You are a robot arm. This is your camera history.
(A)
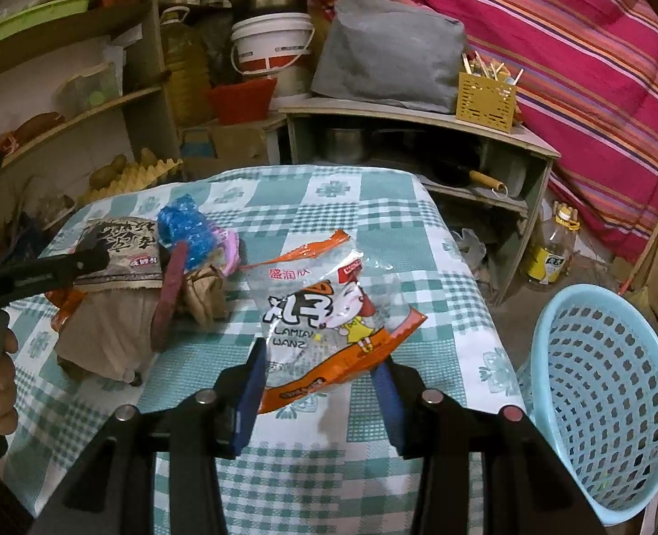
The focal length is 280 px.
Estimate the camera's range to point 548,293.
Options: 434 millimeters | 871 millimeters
871 millimeters
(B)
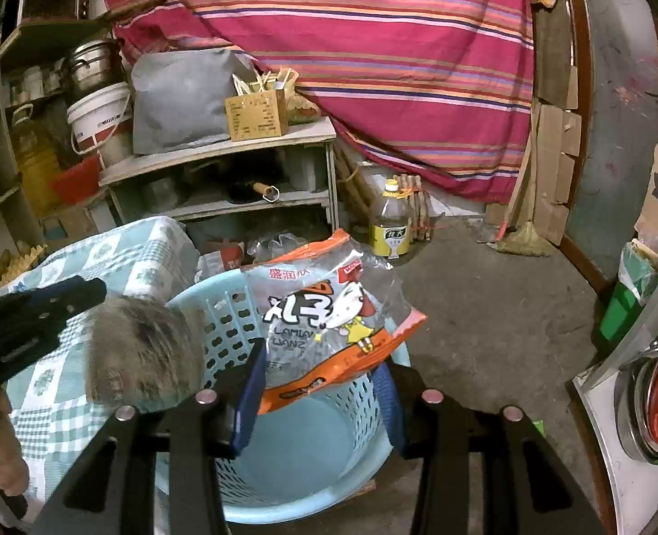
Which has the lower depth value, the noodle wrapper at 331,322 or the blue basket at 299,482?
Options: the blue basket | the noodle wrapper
the noodle wrapper
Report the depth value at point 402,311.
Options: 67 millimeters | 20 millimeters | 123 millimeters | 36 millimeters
123 millimeters
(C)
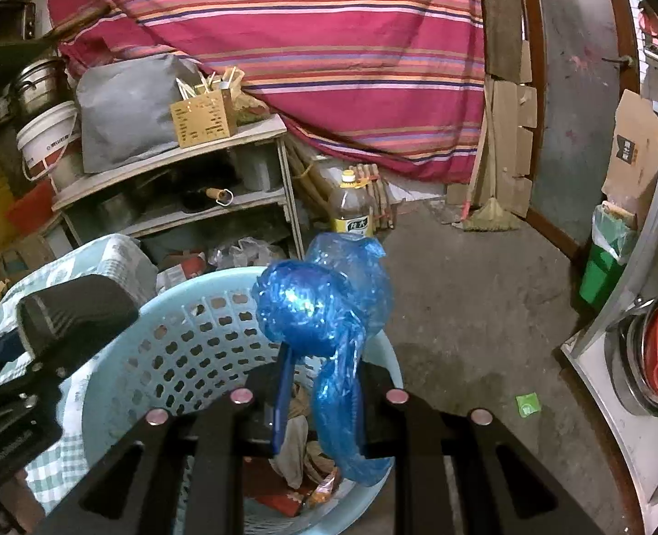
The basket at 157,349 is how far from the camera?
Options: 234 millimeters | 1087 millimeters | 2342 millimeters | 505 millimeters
234 millimeters
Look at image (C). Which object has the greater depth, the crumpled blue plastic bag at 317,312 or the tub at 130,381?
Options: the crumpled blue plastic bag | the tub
the tub
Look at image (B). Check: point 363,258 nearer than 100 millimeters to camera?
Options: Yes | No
No
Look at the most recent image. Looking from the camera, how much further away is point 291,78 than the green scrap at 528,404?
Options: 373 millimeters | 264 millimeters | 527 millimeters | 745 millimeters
264 millimeters
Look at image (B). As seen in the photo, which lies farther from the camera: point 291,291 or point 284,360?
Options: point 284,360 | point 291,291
point 291,291
